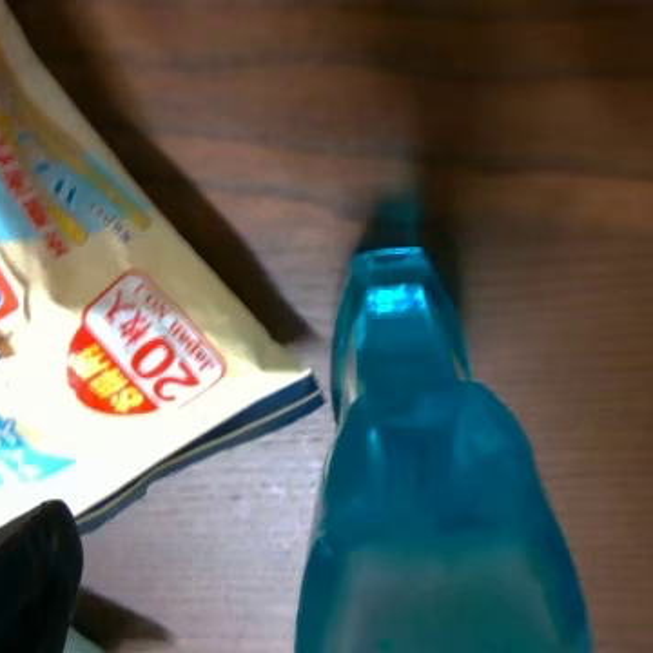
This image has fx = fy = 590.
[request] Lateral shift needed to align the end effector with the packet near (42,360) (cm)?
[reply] 7.6 cm to the left to line up with the packet near (42,360).
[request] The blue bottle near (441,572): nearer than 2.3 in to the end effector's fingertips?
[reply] yes
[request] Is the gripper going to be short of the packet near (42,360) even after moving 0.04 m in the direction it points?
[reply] yes
